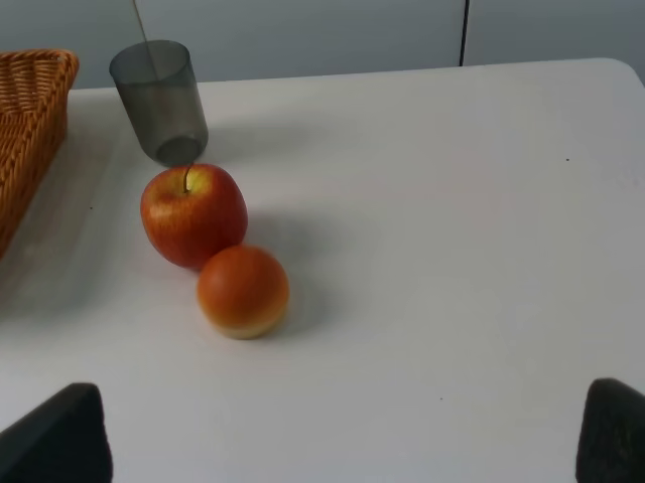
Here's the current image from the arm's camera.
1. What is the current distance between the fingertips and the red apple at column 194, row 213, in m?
Close to 0.333 meters.
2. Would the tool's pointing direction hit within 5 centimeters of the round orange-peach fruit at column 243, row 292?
nope
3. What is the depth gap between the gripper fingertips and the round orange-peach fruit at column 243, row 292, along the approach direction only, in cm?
Around 26.7 centimeters forward.
